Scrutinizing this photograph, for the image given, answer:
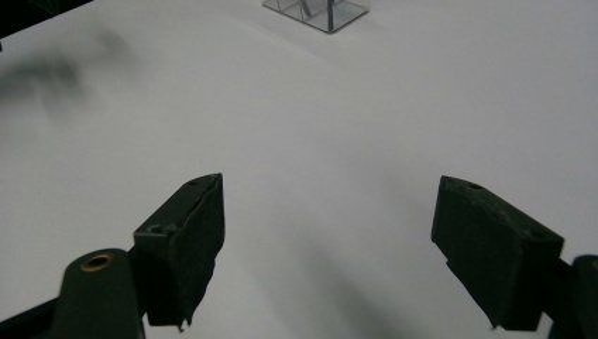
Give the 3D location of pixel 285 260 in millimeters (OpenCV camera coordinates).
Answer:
(-7, 51, 174)

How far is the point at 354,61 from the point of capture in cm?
27.1

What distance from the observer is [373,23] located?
0.996ft

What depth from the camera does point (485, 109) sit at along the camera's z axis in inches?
8.38

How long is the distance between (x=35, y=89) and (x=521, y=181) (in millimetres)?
468

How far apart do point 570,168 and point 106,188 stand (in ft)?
1.015

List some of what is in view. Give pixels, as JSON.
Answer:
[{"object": "holder", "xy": [318, 13]}]

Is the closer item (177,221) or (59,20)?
(177,221)

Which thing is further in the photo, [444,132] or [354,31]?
[354,31]

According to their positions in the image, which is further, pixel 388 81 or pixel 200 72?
pixel 200 72

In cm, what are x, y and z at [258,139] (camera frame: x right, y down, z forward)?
(-3.1, -2.3, 23.5)

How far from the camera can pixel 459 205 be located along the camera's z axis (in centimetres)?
8.3

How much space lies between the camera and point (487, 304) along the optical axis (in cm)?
7.3

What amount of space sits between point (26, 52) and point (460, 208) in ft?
1.788

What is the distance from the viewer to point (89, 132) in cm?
28.1

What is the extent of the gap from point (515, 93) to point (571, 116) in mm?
36

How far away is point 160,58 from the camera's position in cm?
33.9

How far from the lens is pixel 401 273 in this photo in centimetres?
15.8
